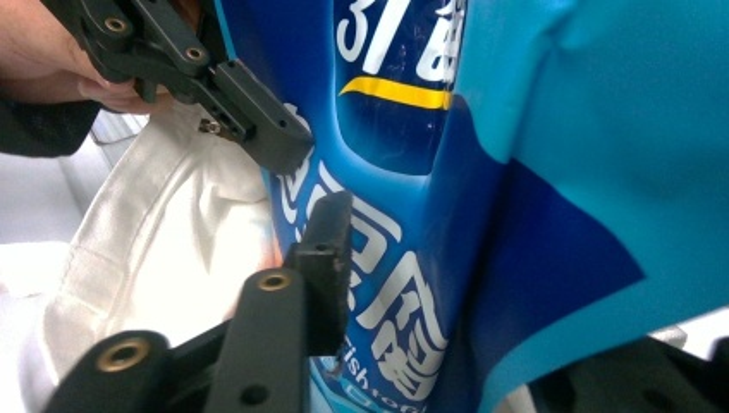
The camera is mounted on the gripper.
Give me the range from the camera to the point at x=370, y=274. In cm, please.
Approx. 10.9 centimetres.
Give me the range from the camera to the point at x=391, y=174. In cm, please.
Approx. 10.6 centimetres.
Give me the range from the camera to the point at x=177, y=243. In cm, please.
Approx. 20.7 centimetres.
